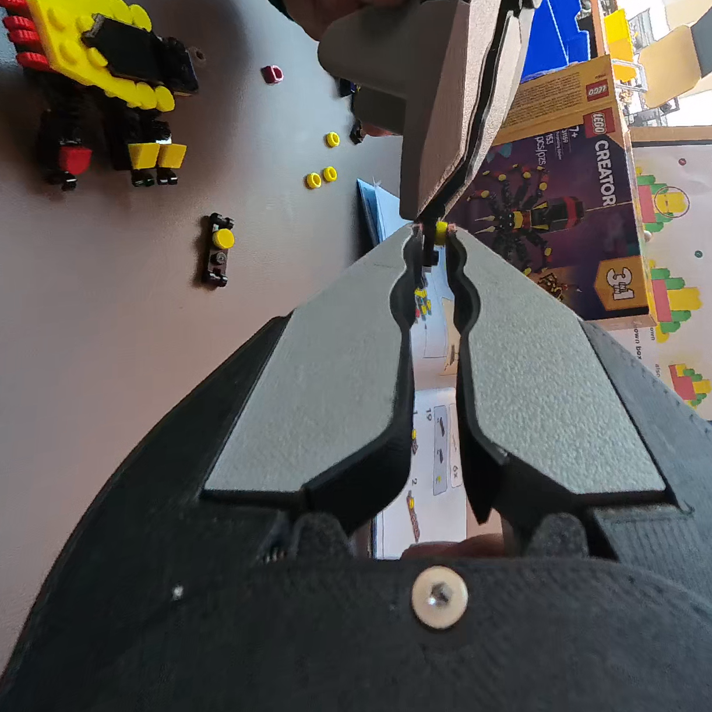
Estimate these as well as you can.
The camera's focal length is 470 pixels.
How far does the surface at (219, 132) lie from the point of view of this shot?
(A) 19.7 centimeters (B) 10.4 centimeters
A
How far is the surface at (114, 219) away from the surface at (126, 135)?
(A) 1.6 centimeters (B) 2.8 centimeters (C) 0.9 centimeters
B
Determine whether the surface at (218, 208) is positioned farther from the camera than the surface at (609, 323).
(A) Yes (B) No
B
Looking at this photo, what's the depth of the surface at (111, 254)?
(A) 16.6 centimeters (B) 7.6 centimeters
A
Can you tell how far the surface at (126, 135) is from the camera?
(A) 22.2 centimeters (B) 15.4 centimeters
B
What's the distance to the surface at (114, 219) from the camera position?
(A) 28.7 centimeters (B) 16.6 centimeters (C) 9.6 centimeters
B
